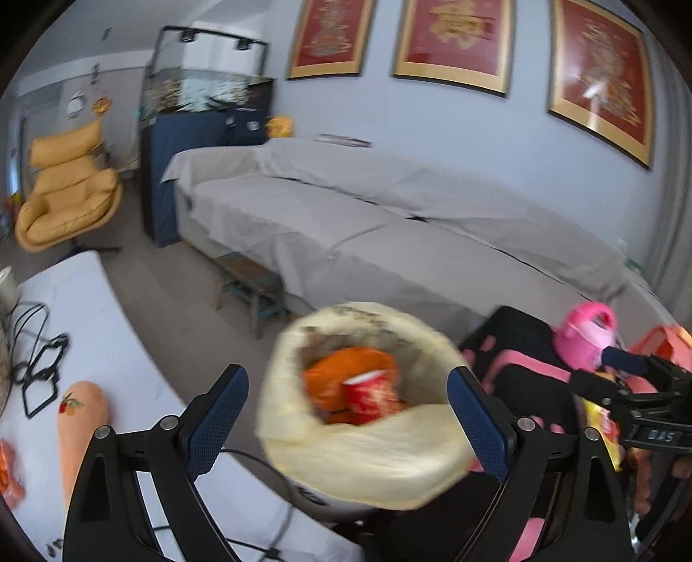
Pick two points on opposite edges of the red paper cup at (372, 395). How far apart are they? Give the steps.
True size ≈ 5.9 cm
Endpoints: (348, 404), (396, 388)
Size in pixels = √((396 − 348)² + (404 − 388)²) = 51 px
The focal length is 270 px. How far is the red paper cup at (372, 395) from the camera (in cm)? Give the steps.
Depth = focal length × true size ÷ size in pixels = 270 × 5.9 ÷ 51 = 31.2 cm
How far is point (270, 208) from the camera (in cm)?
101.6
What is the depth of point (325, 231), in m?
0.890
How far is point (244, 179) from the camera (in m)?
1.387
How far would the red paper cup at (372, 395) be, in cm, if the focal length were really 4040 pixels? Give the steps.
Depth = focal length × true size ÷ size in pixels = 4040 × 5.9 ÷ 51 = 467.4 cm
